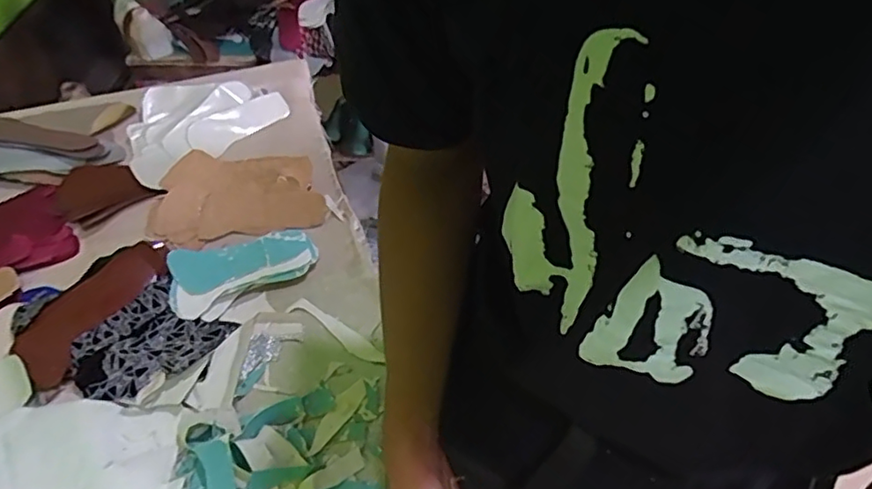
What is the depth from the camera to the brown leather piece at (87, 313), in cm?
68.9
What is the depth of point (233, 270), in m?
0.725
